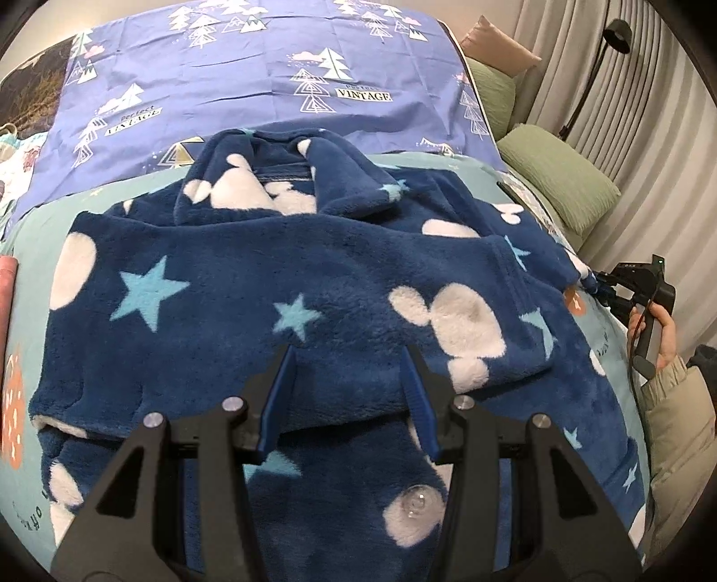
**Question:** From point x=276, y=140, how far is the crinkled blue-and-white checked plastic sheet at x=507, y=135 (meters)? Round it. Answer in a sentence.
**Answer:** I can't see the crinkled blue-and-white checked plastic sheet here.

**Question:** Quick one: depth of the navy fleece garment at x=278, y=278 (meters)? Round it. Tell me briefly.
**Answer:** About 0.15 m from the camera.

